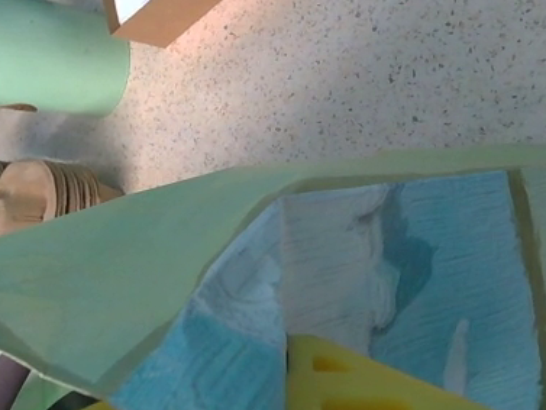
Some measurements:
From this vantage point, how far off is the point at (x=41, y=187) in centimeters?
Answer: 52.5 cm
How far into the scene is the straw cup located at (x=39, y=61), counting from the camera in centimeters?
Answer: 48.5 cm
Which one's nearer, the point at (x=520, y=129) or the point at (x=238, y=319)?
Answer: the point at (x=238, y=319)
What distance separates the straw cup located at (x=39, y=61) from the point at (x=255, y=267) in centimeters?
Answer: 46.9 cm
